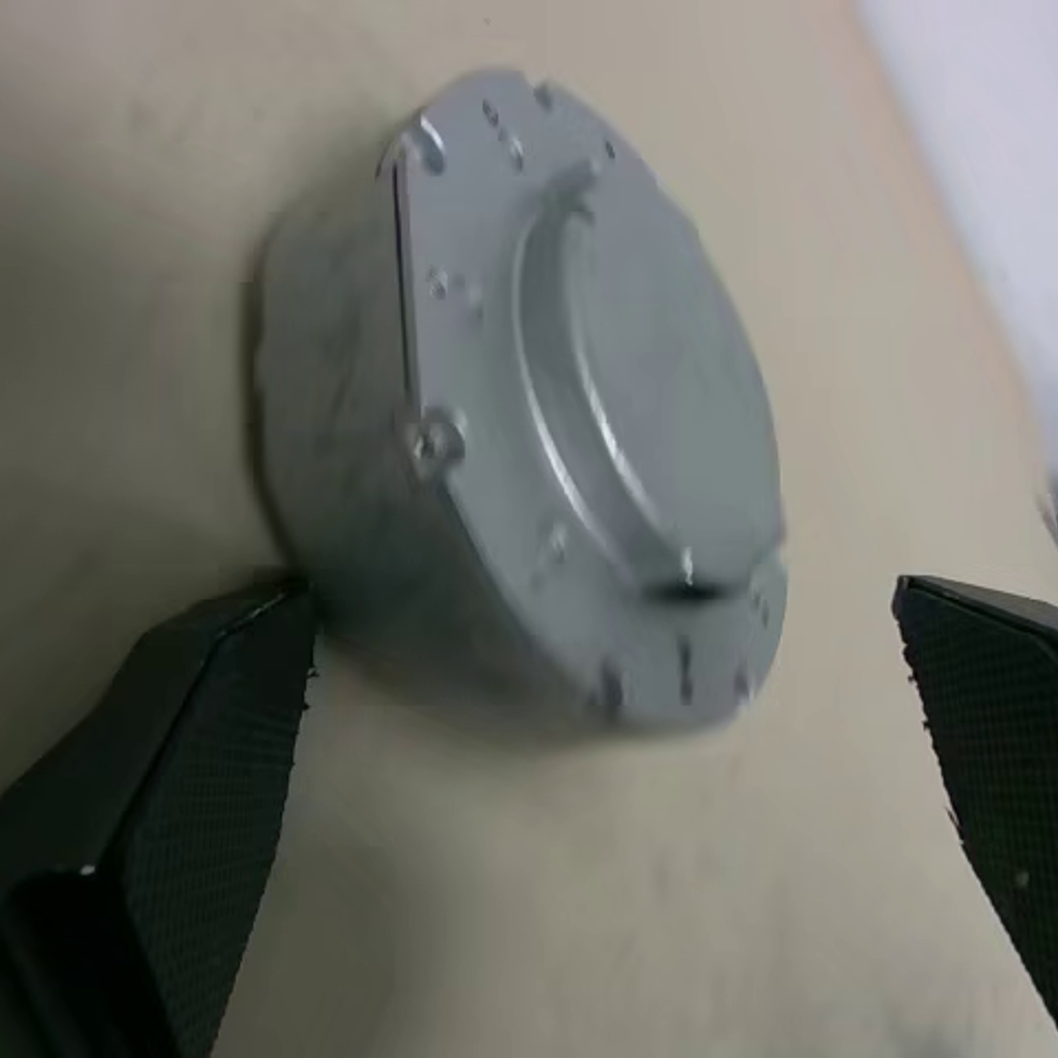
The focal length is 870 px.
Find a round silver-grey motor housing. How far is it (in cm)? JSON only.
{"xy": [523, 474], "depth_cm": 9.2}
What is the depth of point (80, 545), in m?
0.082
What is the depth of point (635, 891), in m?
0.140
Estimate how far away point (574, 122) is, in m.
0.115
